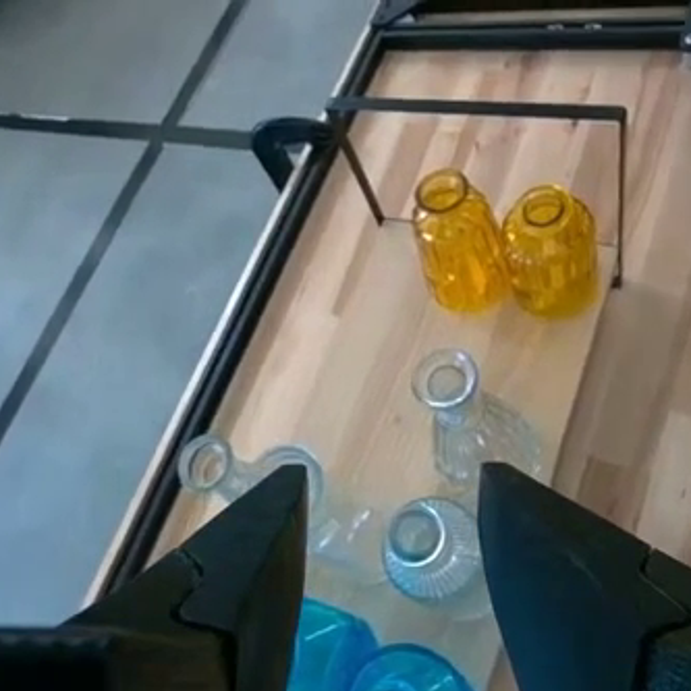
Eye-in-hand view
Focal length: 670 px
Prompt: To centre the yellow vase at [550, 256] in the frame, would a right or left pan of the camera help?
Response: right

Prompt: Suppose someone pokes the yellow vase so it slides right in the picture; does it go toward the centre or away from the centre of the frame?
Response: away from the centre

